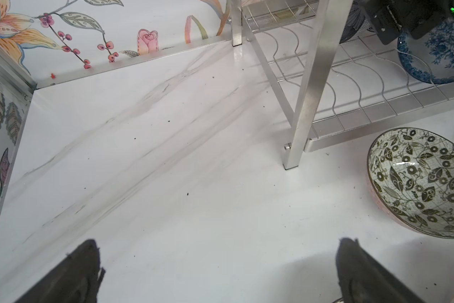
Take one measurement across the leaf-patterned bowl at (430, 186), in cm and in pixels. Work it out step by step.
True span ≈ 10.5 cm
Edge pixels: (405, 223), (453, 143)
Apparent span = sqrt((453 - 405)^2 + (223 - 143)^2) = 93 px
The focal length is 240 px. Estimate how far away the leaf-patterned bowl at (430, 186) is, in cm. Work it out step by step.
Distance = focal length * true span / apparent span = 240 * 10.5 / 93 = 27.1 cm
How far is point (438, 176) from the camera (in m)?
0.297
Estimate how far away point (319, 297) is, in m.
0.265
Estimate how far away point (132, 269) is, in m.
0.302
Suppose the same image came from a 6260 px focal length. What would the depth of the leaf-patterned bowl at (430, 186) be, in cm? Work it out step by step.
Distance = focal length * true span / apparent span = 6260 * 10.5 / 93 = 706.8 cm
